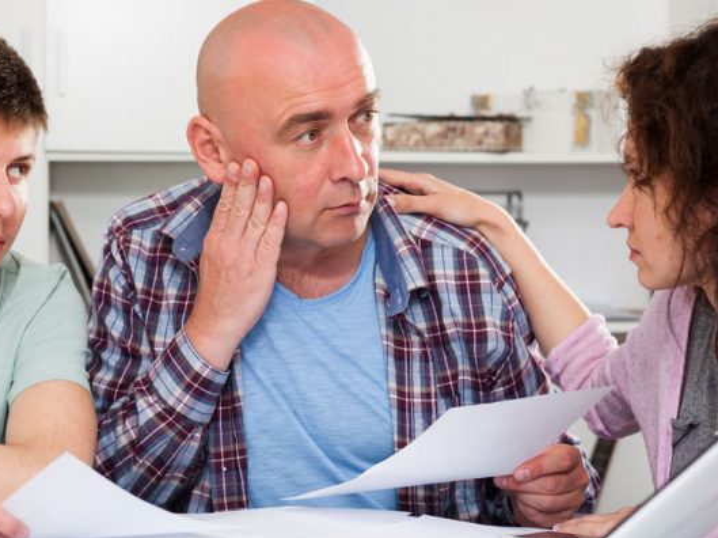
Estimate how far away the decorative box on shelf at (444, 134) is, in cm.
323.6
